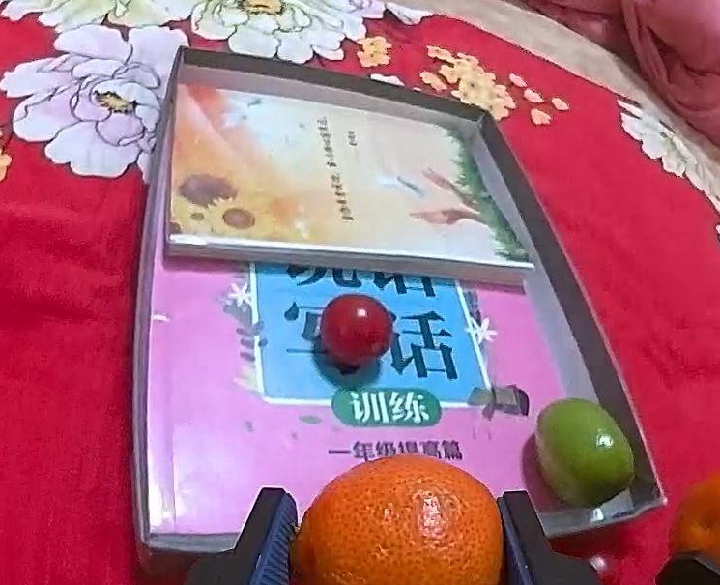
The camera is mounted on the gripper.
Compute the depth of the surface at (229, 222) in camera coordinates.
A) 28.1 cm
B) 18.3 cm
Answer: A
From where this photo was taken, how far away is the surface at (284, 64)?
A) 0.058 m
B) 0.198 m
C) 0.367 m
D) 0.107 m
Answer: C
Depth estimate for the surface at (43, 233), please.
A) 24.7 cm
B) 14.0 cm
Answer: A
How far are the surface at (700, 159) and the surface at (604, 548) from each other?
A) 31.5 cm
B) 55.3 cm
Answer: B
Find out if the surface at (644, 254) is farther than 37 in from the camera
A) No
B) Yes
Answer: A
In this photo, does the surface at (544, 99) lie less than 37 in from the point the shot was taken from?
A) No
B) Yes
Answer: B
